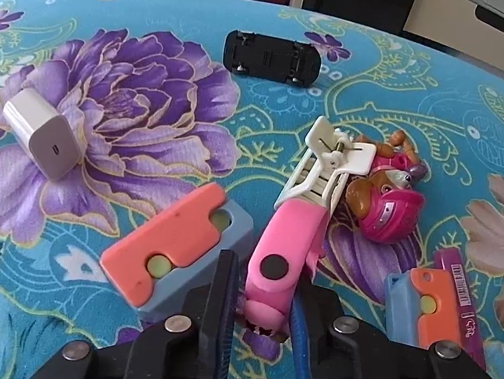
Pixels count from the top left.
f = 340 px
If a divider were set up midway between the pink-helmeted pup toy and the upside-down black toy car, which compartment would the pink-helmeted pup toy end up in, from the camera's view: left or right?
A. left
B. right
B. right
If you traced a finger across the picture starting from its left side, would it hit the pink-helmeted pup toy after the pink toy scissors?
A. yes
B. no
A. yes
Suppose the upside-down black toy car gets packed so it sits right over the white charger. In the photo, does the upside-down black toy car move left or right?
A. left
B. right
A. left
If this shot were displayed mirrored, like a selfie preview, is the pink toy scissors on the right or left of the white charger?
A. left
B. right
A. left
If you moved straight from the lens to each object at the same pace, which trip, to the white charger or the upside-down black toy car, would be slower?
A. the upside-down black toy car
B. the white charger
A. the upside-down black toy car
